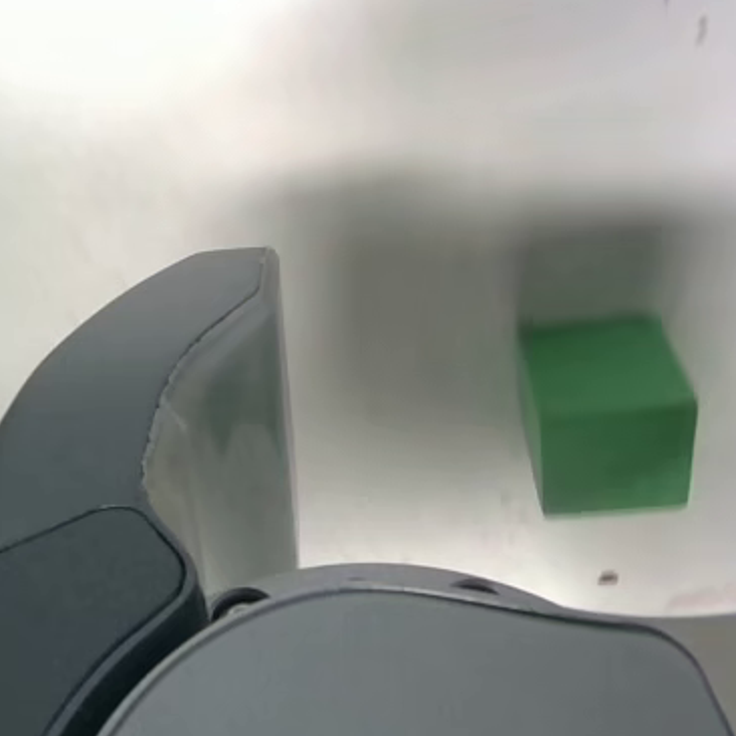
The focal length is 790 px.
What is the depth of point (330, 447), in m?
0.272
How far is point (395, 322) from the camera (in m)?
0.238
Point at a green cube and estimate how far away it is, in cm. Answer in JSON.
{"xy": [608, 415], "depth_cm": 20.4}
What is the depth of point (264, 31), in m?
0.190
